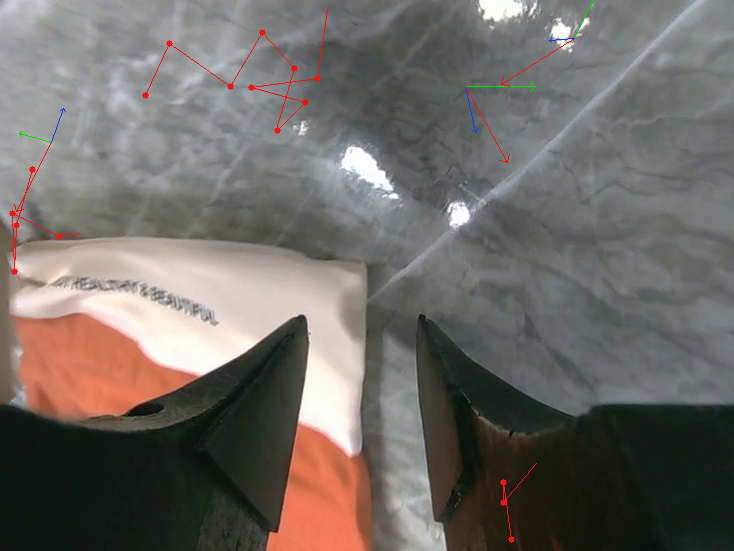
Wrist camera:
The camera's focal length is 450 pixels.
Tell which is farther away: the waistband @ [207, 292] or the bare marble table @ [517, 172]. waistband
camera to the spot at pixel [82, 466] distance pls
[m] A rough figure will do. 0.04
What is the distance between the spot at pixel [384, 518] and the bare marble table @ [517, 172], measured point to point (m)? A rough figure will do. 0.15
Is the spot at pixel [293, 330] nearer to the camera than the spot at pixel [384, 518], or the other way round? spot at pixel [293, 330]
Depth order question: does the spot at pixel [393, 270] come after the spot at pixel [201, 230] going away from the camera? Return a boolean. False
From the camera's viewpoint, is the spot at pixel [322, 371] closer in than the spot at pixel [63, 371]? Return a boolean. True
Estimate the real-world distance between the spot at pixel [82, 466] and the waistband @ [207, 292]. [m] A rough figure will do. 0.16
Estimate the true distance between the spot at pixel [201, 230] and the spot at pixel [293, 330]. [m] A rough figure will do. 0.09
